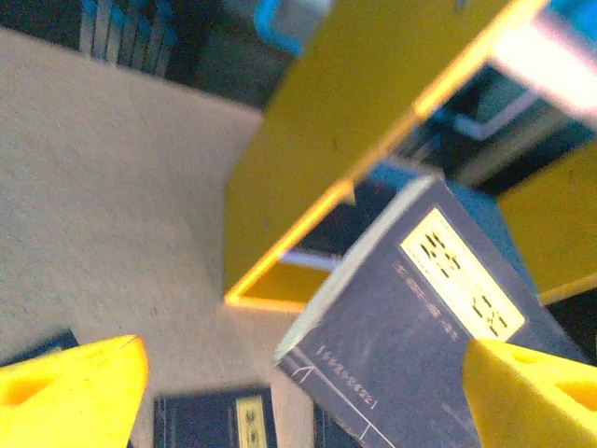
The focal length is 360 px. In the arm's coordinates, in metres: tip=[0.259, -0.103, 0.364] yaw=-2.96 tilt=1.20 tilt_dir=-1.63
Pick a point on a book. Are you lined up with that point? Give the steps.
Book: pixel (423, 284)
Spot straight below the gripper: below the image
Gap right in the image ~ 0.093 m
Gap up in the image ~ 0.061 m
Image right, in the arm's axes = (cos(yaw), sin(yaw)) = (cos(-2.96), sin(-2.96)) = (-0.984, -0.181)
Image up, in the arm's axes = (-sin(yaw), cos(yaw)) = (0.181, -0.984)
Move = gap right * image right + gap up * image up = 0.093 * (-0.984, -0.181) + 0.061 * (0.181, -0.984) = (-0.080, -0.077) m
Goal = tip + move = (0.259, -0.103) + (-0.080, -0.077) = (0.179, -0.180) m
Length of the move = sqrt((-0.080)**2 + (-0.077)**2) = 0.111 m
Lined up (within 0.02 m)? 0.111 >= 0.02, so no
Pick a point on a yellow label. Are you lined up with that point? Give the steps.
Yellow label: pixel (434, 246)
Spot straight below the gripper: below the image
Gap right in the image ~ 0.093 m
Gap up in the image ~ 0.078 m
Image right, in the arm's axes = (cos(yaw), sin(yaw)) = (cos(-2.96), sin(-2.96)) = (-0.984, -0.181)
Image up, in the arm's axes = (-sin(yaw), cos(yaw)) = (0.181, -0.984)
Move = gap right * image right + gap up * image up = 0.093 * (-0.984, -0.181) + 0.078 * (0.181, -0.984) = (-0.077, -0.094) m
Goal = tip + move = (0.259, -0.103) + (-0.077, -0.094) = (0.182, -0.197) m
Length of the move = sqrt((-0.077)**2 + (-0.094)**2) = 0.122 m
Lined up (within 0.02 m)? 0.122 >= 0.02, so no
